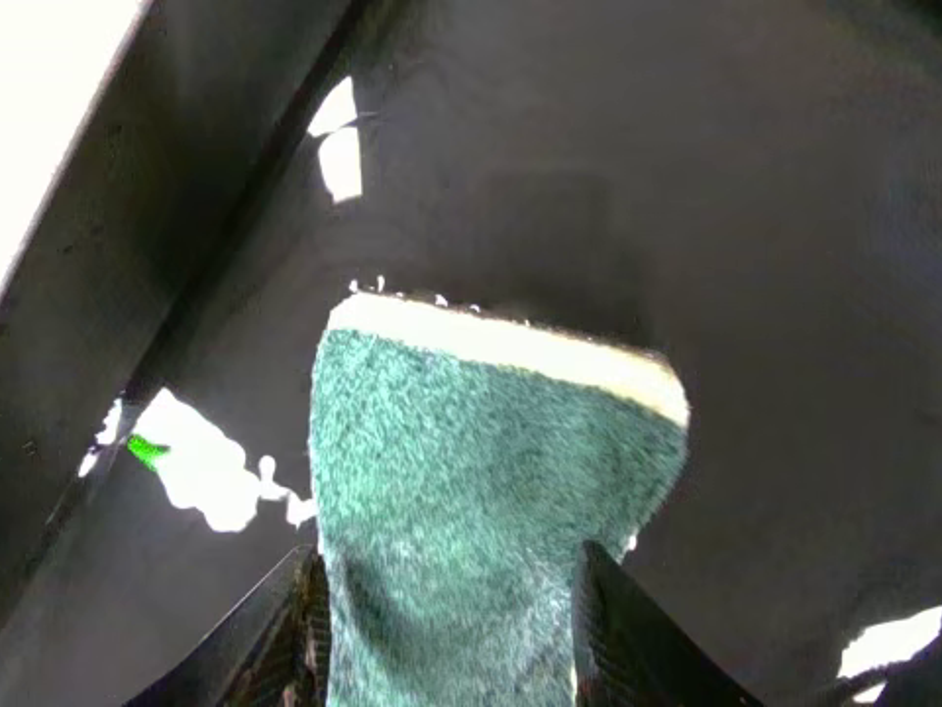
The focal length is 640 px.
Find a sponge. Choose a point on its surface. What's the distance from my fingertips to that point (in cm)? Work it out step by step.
Where the fingertips would meet: pixel (445, 581), depth ≈ 9.5 cm
Sponge: pixel (499, 425), depth ≈ 9.2 cm
Forward = object depth - fingertip depth = 9.2 - 9.5 = -0.3 cm
Right of the fingertips ≈ 0.8 cm
Down from the fingertips ≈ -2.4 cm
Straight-line distance = √(forward² + right² + down²) = √((-0.3)² + 0.8² + (-2.4)²) = 2.5 cm
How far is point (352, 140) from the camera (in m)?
0.114
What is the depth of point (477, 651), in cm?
10.2
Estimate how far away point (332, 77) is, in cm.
11.2
